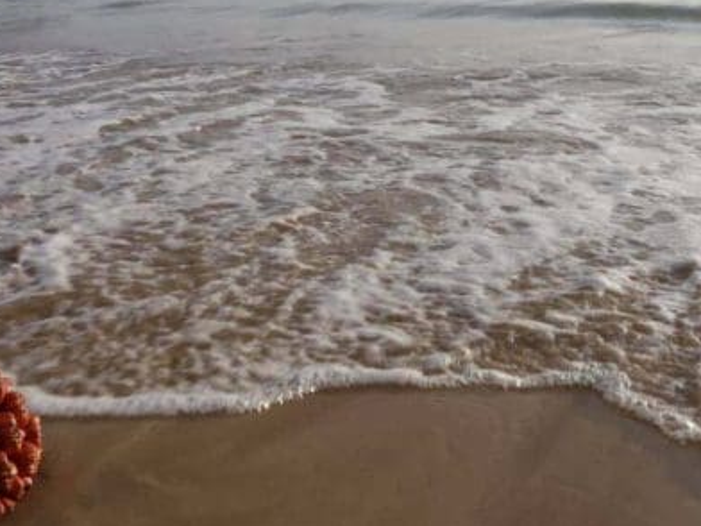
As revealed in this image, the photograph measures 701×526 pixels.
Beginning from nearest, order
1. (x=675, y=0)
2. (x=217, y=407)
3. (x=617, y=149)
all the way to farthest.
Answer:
(x=217, y=407)
(x=617, y=149)
(x=675, y=0)

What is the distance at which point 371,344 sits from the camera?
2852 mm

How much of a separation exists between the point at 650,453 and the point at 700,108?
15.3ft

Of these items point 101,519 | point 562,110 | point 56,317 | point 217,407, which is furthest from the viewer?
point 562,110

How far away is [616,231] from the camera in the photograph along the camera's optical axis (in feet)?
12.6

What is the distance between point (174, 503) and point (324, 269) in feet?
4.87

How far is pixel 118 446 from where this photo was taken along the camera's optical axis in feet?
7.51

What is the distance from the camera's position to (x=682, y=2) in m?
14.2

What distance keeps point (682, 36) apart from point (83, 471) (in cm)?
1021

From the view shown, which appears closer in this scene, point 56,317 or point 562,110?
point 56,317

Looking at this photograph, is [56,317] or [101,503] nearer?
[101,503]

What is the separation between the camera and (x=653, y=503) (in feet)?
7.09

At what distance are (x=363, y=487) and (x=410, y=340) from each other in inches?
31.0

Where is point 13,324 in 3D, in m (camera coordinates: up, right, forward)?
(-0.21, -1.12, 2.93)

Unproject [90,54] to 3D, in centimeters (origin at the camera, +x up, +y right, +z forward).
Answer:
(228, -286, 971)

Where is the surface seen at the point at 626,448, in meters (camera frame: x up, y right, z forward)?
(-0.46, 0.67, 2.37)

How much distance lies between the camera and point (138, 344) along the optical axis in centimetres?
281

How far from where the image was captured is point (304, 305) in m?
3.11

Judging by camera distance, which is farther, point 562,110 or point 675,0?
point 675,0

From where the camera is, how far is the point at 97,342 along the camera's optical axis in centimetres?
282

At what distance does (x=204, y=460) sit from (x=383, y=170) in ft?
9.12

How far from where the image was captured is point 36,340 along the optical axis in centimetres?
283

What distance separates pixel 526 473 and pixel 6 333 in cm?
168
